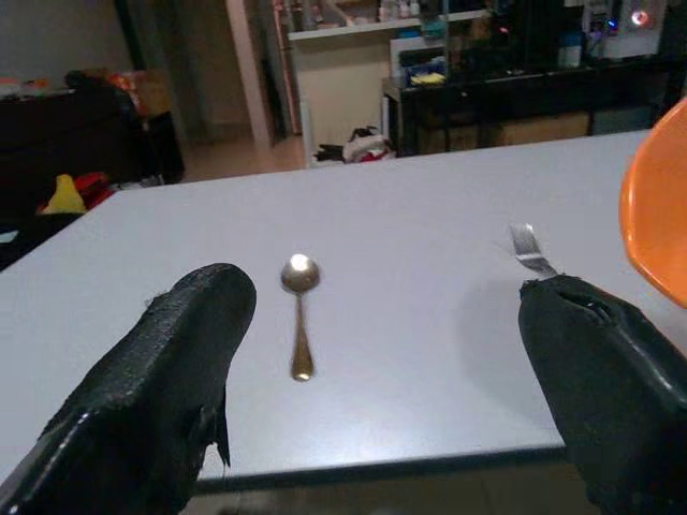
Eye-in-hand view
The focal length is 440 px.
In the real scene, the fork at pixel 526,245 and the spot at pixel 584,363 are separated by 433 mm, point to point.
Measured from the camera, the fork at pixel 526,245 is 478 mm away.
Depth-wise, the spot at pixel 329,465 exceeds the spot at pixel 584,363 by 194 mm.
